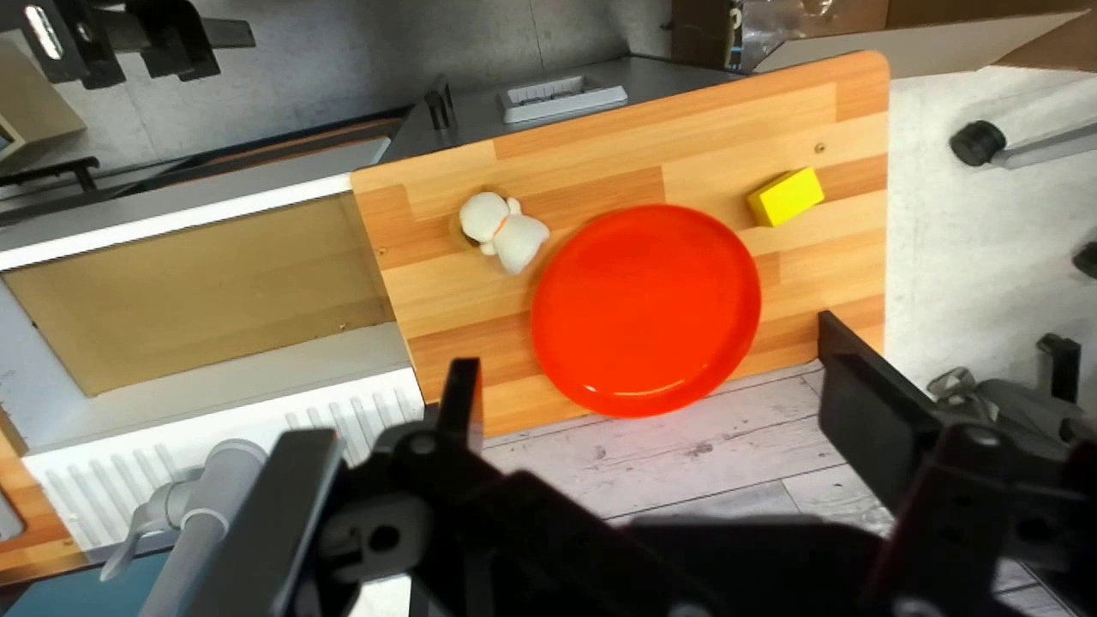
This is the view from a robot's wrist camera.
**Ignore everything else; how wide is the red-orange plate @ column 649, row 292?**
180 millimetres.

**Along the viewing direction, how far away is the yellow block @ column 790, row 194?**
443 millimetres.

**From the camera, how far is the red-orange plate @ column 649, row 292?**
497 millimetres.

